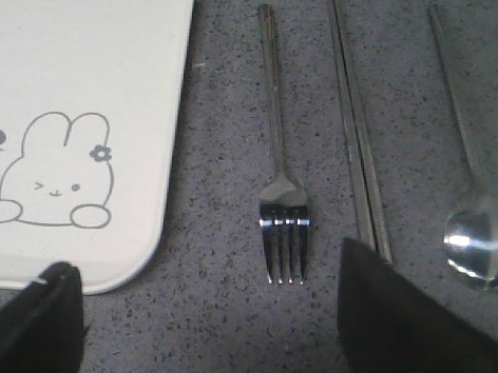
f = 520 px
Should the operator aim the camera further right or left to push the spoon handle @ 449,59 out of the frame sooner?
left
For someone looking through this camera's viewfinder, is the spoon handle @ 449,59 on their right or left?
right
